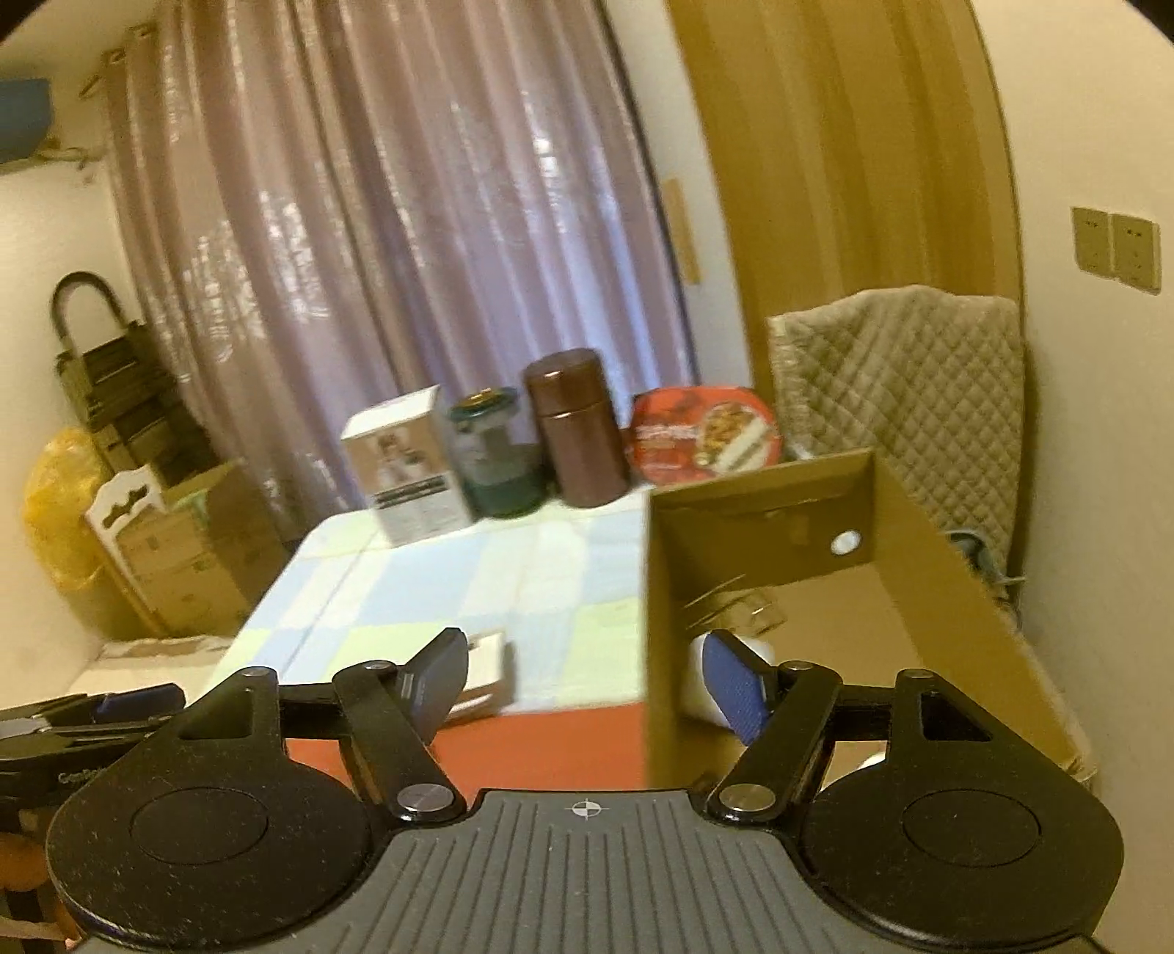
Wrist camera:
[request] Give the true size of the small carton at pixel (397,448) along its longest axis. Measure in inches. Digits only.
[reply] 8.0
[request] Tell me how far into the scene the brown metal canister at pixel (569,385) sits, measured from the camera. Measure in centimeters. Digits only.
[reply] 66.3
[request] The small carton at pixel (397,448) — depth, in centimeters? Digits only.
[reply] 70.0
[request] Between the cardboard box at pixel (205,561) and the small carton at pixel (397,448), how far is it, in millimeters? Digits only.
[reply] 849
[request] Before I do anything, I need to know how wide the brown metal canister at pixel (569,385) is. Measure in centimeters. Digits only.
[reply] 9.6
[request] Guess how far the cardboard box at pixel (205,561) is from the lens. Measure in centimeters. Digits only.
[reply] 113.5
